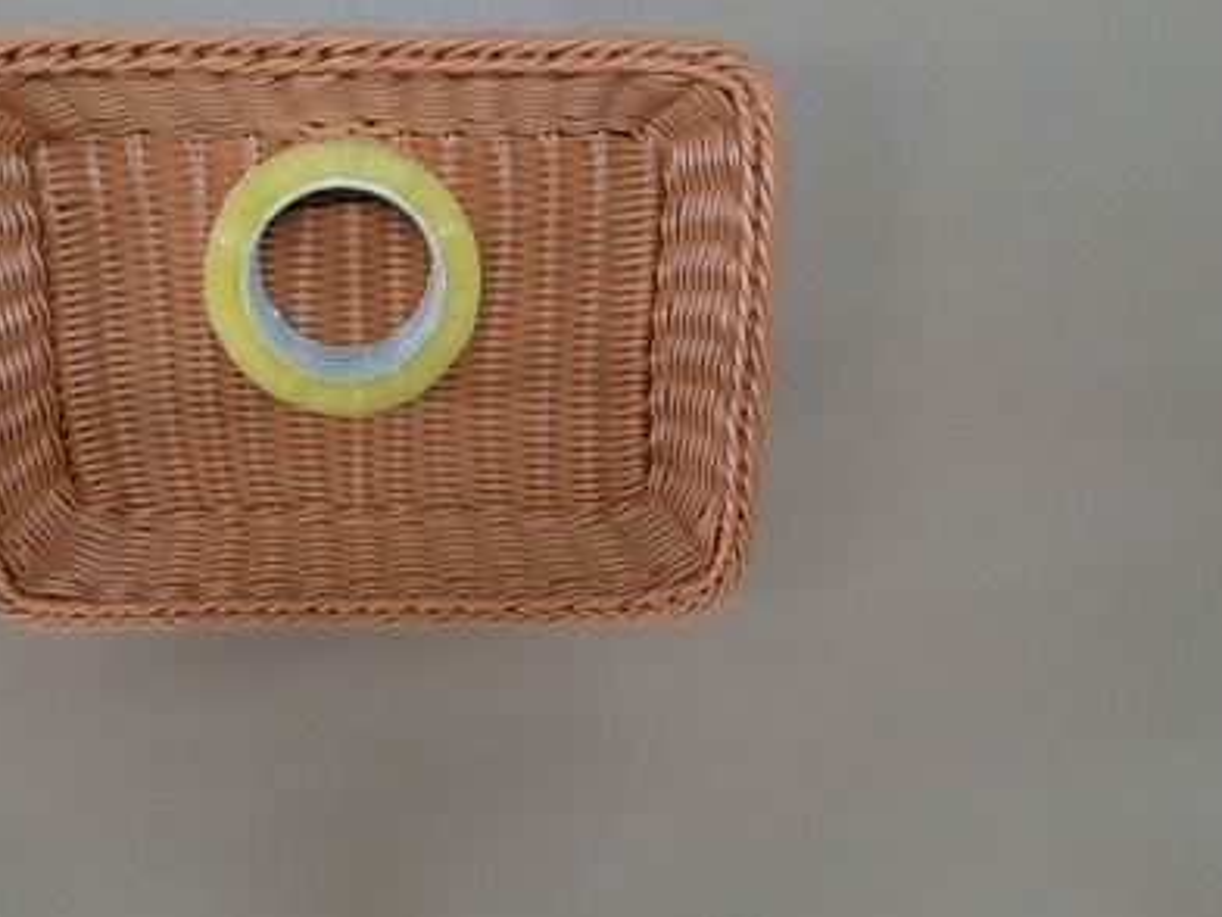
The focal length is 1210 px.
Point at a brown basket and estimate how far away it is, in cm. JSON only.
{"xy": [572, 475], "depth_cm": 57.4}
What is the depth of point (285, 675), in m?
0.604
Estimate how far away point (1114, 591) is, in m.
0.607
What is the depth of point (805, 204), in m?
0.542
